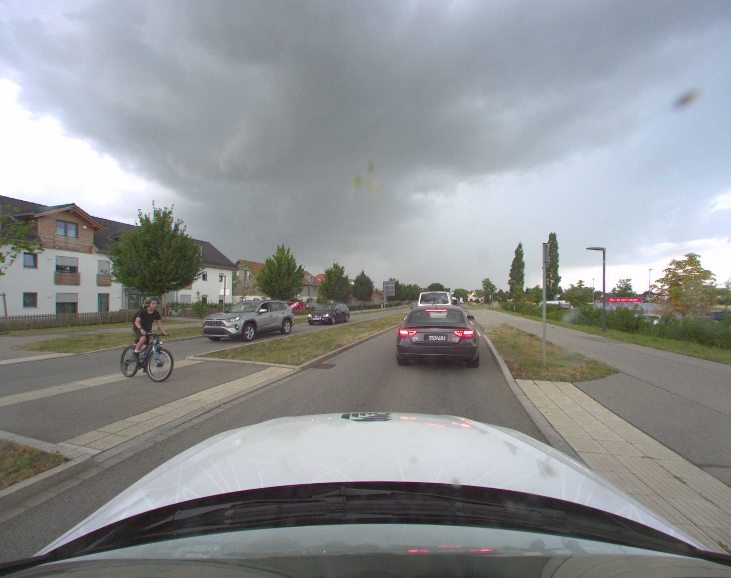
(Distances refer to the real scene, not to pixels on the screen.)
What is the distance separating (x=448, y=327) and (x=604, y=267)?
12.6m

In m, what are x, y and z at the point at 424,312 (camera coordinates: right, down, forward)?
(1.29, 0.52, 6.62)

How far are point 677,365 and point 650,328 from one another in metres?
13.7

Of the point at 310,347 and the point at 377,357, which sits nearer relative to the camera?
the point at 377,357

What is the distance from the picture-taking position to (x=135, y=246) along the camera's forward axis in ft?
52.0

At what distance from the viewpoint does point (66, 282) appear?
2394cm

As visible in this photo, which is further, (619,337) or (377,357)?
(619,337)

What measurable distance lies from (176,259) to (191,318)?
1527 cm

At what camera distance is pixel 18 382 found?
586 cm

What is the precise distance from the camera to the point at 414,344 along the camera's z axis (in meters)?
6.25

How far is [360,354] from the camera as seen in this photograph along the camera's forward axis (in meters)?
8.75

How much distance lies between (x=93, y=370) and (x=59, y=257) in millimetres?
25119

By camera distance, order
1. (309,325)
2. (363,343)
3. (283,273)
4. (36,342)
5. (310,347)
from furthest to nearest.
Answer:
1. (283,273)
2. (309,325)
3. (36,342)
4. (363,343)
5. (310,347)

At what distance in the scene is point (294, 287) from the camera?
26.9 meters

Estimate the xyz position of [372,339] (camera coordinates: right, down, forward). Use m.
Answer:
(0.26, 1.99, 11.93)

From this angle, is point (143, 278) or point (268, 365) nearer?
point (268, 365)

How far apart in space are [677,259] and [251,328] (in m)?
23.4

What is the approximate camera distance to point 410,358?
20.8ft

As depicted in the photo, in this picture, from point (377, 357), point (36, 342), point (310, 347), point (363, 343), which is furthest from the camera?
point (36, 342)

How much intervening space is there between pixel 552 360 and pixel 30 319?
32.6 metres

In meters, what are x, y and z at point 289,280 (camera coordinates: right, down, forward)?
(-6.84, -0.73, 26.96)

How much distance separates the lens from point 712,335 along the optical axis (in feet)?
41.5

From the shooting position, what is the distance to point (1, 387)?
5468 mm
